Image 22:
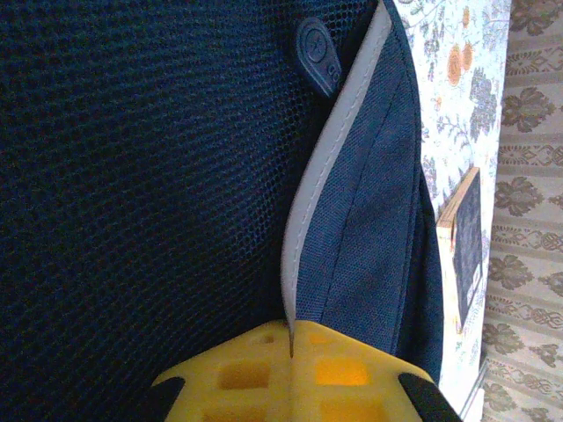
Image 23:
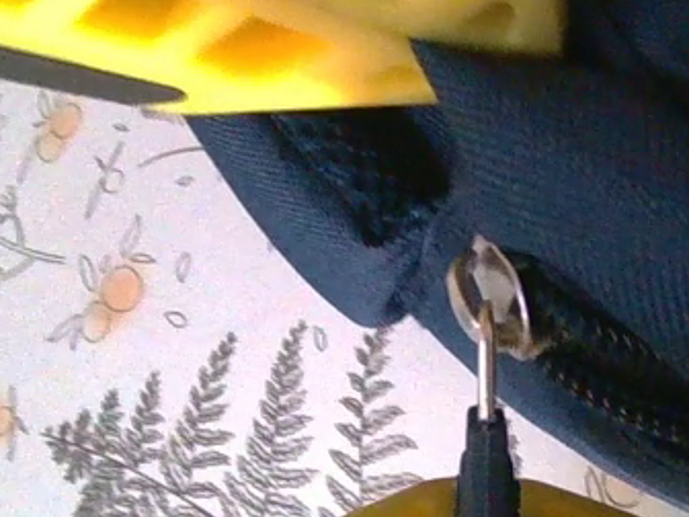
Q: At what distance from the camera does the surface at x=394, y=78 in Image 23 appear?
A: around 7.9 centimeters
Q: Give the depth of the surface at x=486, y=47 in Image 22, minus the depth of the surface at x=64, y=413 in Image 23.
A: 21.1 centimeters
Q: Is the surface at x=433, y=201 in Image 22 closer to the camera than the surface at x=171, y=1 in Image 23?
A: no
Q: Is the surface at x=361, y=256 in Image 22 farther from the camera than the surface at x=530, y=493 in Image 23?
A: yes
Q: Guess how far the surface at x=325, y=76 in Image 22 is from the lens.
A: around 9.6 centimeters
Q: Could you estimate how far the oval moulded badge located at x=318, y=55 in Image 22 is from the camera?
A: around 9.4 centimeters
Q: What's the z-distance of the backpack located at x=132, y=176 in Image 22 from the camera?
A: around 6.5 centimeters
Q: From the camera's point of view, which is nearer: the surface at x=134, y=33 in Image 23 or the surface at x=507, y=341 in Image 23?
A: the surface at x=134, y=33 in Image 23
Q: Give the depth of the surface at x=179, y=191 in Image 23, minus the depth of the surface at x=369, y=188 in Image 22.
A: 7.5 centimeters
